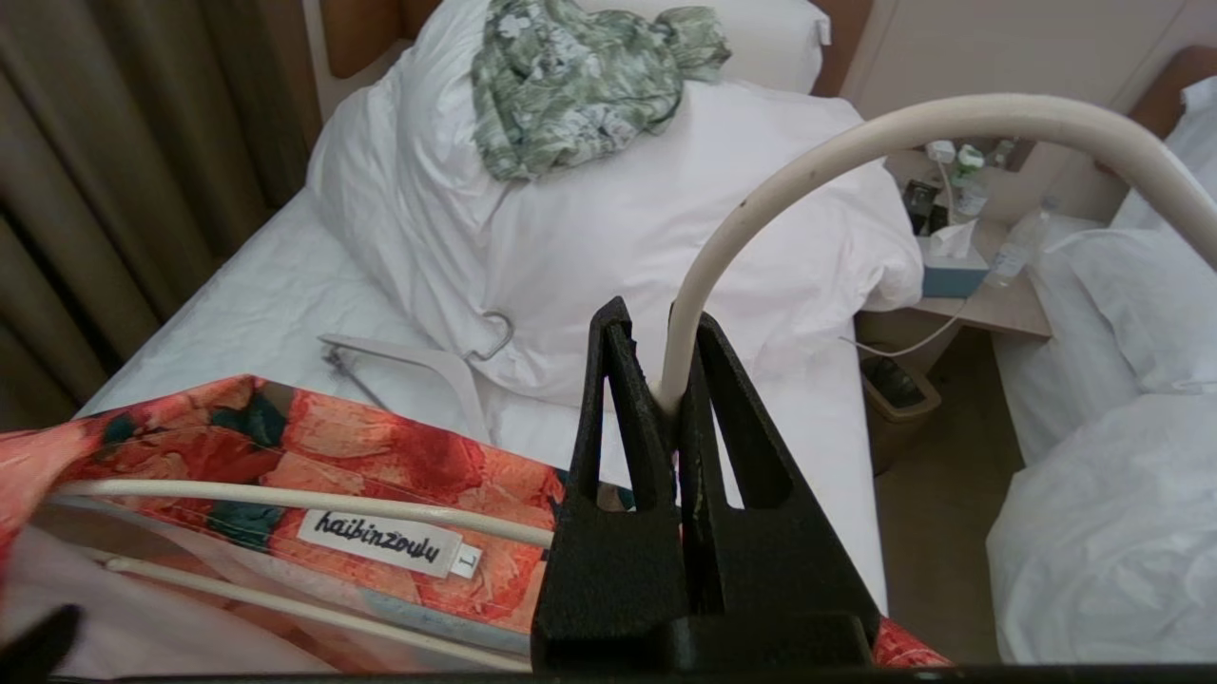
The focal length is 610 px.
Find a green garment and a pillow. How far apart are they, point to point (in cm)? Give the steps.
Green garment: pixel (581, 72), depth ≈ 89.4 cm
Pillow: pixel (780, 34), depth ≈ 121.7 cm
Offset in the image plane ≈ 43.8 cm
Depth offset = 121.7 − 89.4 = 32.3 cm
Distance = √(offset in the image plane² + depth offset²) = √(43.8² + 32.3²) = 54.4 cm
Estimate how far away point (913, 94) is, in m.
1.49
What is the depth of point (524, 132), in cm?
88.0
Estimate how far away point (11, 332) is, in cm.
128.9
